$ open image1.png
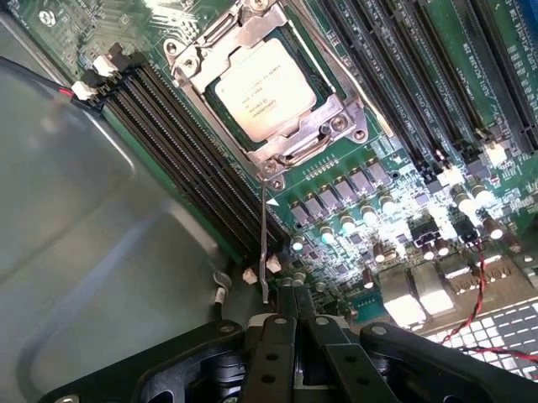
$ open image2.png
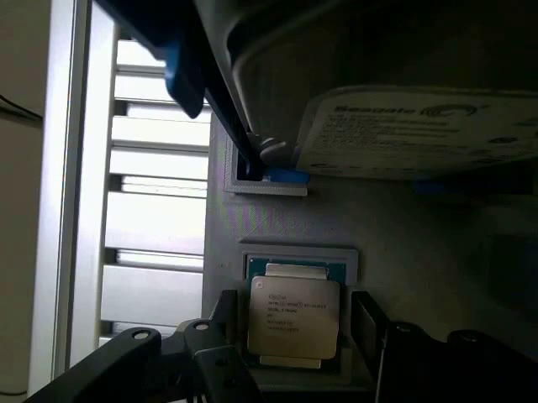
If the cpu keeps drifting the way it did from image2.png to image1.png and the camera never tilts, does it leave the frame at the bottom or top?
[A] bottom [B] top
B
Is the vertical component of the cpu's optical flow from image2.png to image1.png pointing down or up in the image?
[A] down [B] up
B
